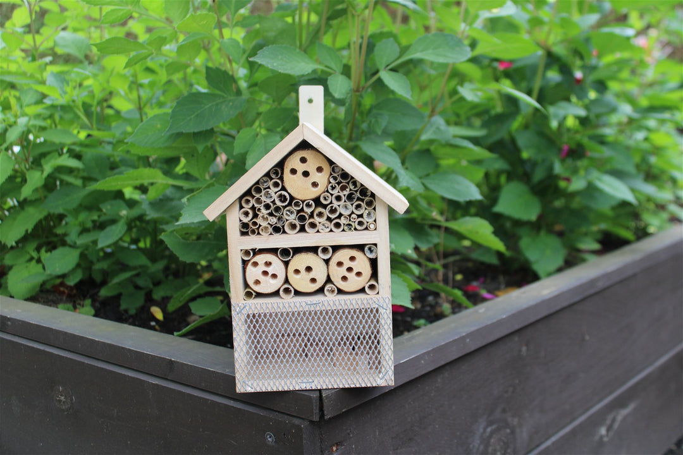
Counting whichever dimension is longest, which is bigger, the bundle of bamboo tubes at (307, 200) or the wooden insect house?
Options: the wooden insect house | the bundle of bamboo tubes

the wooden insect house

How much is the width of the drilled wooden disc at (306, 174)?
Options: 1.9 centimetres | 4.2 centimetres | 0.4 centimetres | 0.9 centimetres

4.2 centimetres

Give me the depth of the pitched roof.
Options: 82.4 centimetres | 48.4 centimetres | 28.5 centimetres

82.4 centimetres

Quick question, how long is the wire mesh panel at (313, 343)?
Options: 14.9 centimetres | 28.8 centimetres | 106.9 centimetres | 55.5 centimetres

14.9 centimetres

